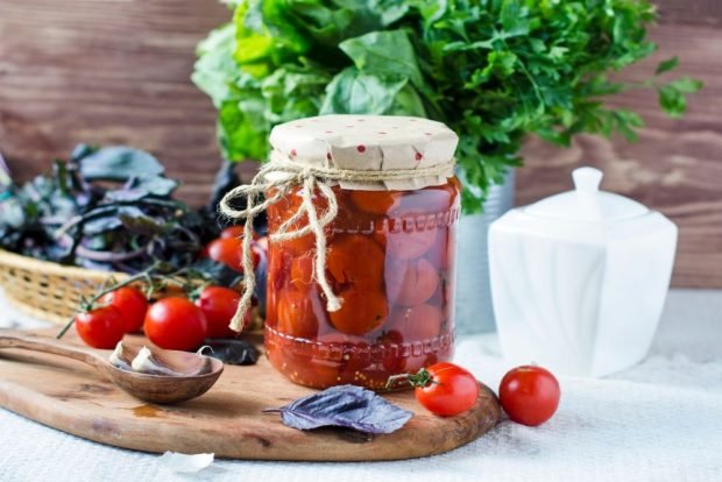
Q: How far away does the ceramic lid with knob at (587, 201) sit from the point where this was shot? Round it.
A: Roughly 0.92 m.
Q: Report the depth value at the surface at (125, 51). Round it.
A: Around 1.14 m.
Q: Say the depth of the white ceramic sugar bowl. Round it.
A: Roughly 0.90 m.
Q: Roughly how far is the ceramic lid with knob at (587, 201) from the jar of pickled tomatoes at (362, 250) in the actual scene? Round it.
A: Around 0.17 m, point to point.
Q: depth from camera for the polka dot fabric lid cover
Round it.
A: It's about 0.78 m away.
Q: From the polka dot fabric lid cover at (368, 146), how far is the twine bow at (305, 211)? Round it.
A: Looks like 0.05 m.
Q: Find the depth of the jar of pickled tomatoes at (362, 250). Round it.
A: Somewhere near 0.80 m.
